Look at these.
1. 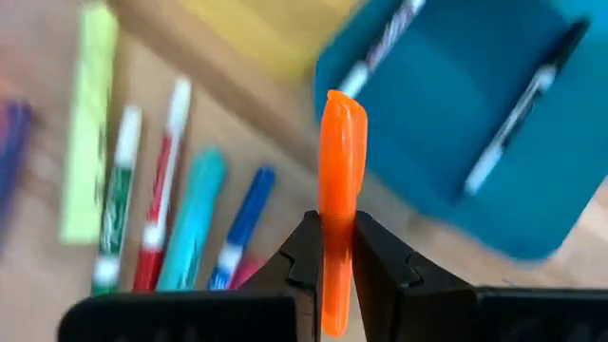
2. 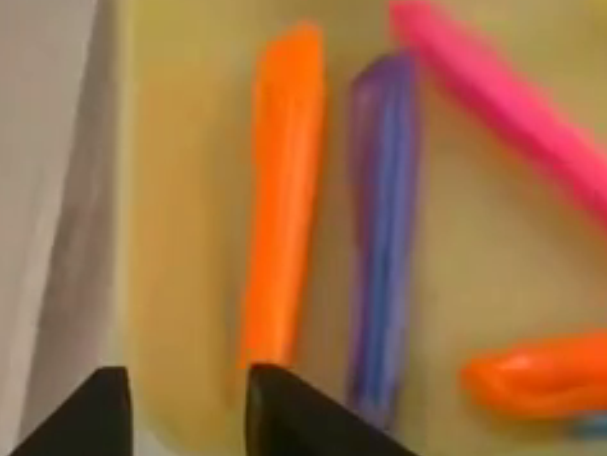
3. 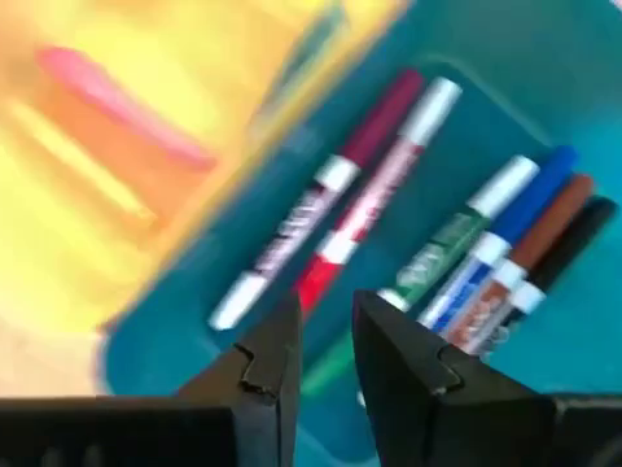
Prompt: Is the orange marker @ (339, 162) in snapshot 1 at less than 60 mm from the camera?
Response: No.

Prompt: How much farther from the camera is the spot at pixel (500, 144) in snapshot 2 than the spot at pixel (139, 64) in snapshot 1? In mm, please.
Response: 36 mm.

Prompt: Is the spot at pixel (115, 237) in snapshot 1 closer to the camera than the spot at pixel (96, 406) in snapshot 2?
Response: No.

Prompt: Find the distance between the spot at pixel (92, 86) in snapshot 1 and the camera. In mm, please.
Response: 158 mm.

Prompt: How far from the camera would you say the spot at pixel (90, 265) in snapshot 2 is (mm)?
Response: 195 mm.

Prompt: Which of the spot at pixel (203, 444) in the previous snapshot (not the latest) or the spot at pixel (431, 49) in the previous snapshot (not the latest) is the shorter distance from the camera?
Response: The spot at pixel (203, 444) in the previous snapshot (not the latest).

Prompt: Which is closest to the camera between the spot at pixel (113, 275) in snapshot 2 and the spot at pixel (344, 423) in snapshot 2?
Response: The spot at pixel (344, 423) in snapshot 2.

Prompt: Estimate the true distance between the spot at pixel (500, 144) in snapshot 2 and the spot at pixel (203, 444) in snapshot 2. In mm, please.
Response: 96 mm.

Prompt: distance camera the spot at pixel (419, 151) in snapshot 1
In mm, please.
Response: 189 mm.

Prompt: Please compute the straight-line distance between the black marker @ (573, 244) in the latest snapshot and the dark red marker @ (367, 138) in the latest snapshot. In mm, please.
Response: 94 mm.

